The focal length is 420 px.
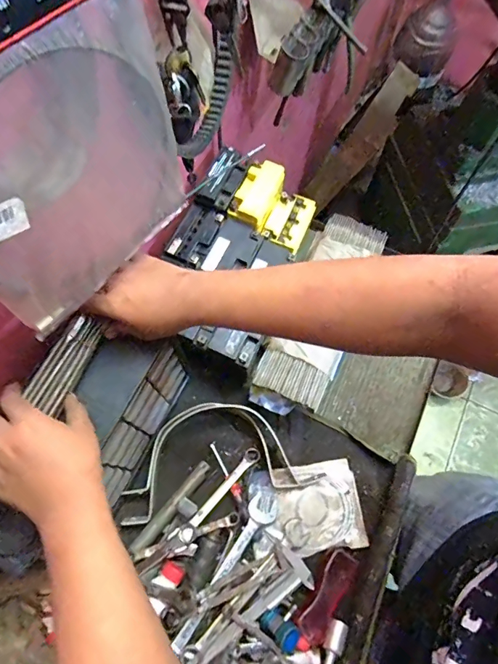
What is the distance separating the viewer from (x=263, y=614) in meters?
0.550

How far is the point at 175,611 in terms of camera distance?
1.768 ft

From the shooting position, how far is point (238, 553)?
584 mm

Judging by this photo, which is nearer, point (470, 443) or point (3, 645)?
point (3, 645)

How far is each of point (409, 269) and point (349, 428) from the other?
0.390 metres

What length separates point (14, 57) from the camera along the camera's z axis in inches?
9.91

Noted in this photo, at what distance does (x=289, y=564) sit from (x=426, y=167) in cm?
101.9

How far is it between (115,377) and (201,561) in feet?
0.931

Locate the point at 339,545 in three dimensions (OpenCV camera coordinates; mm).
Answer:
(131, 309, 602)

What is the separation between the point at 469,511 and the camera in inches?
21.83

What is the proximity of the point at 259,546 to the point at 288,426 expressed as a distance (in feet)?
0.594

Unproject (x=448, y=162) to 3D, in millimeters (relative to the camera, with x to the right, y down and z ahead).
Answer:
(511, -433, 1061)

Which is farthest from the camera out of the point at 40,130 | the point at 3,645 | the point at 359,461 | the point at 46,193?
the point at 359,461

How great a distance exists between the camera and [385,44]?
1.717 m

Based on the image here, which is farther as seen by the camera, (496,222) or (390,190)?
(390,190)

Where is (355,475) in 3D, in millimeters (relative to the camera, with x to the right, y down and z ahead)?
(165, 223, 646)

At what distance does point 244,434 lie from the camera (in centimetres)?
66.4

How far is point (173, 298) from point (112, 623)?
0.896ft

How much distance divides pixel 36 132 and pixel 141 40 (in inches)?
4.28

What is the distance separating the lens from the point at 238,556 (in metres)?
0.582

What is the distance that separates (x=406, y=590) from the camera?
545 mm

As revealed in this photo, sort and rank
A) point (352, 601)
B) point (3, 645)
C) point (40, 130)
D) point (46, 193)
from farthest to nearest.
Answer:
point (352, 601)
point (3, 645)
point (46, 193)
point (40, 130)

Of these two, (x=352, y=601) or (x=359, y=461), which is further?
(x=359, y=461)
